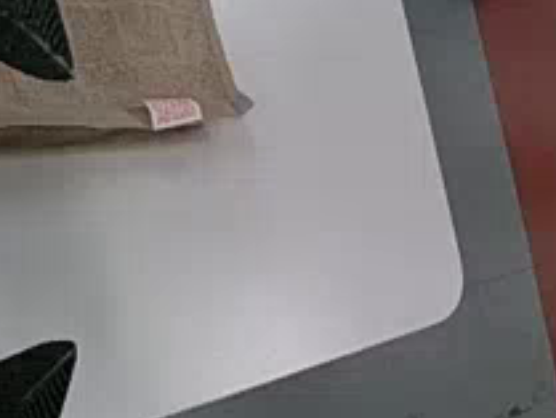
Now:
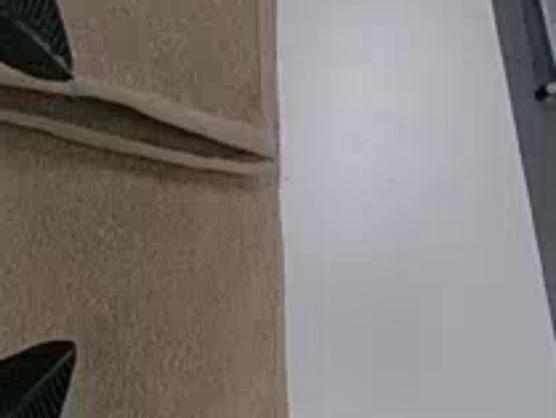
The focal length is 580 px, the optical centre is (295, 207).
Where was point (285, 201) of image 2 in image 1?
out of view
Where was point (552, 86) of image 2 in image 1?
out of view
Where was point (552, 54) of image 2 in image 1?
out of view
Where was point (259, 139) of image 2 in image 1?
out of view
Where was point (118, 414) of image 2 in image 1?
out of view
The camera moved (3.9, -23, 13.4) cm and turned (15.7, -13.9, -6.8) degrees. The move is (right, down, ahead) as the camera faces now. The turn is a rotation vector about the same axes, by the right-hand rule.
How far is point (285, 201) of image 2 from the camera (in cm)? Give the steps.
In image 1: out of view, so can't triangulate
Depth by eye ≈ 31.4 cm
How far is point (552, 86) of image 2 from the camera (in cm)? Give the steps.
In image 1: out of view, so can't triangulate
Depth by eye ≈ 185.2 cm
